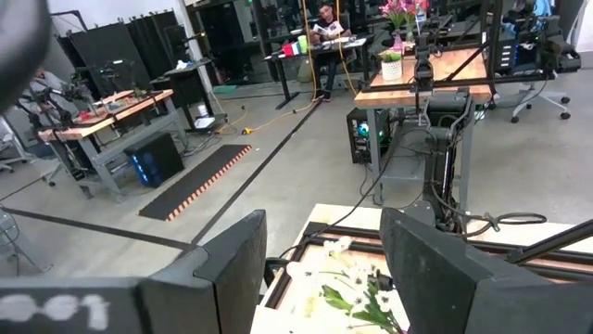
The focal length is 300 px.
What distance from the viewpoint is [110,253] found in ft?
8.00

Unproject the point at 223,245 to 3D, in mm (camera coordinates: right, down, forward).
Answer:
(-19, 19, 75)

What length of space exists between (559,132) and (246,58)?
4696mm

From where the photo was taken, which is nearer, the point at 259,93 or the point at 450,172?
the point at 450,172

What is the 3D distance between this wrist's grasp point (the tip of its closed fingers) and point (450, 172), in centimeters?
58.8

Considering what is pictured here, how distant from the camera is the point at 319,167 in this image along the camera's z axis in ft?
9.76

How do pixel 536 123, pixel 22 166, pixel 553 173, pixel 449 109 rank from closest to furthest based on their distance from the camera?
pixel 449 109, pixel 553 173, pixel 536 123, pixel 22 166

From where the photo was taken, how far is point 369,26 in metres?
4.33

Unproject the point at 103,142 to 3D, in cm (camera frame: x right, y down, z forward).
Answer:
(-209.6, -29.4, 319.8)

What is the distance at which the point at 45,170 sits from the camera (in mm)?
4298

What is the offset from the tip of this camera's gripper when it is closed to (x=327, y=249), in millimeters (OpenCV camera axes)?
(72, 205, 739)

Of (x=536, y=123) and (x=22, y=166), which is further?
(x=22, y=166)

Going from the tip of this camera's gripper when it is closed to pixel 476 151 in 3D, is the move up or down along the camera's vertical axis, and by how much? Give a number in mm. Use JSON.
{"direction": "up", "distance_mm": 182}

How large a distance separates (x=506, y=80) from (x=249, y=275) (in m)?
2.08

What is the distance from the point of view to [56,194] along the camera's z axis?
360.8cm

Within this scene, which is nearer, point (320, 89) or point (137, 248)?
point (137, 248)

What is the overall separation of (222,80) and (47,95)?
3.21m

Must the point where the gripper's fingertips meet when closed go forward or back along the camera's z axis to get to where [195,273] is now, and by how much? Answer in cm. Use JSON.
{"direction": "back", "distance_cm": 4.8}

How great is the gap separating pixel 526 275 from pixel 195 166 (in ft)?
12.14

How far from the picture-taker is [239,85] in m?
5.93

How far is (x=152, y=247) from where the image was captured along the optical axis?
2.40 meters

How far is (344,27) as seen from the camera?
4271 millimetres

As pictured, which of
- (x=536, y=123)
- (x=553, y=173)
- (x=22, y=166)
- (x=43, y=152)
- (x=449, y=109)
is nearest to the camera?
(x=449, y=109)

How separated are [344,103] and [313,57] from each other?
80.6cm

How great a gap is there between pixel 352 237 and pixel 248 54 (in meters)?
5.28

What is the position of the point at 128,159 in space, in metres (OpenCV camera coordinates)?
(-1.867, -0.117, 3.275)

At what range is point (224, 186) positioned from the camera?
9.856 feet
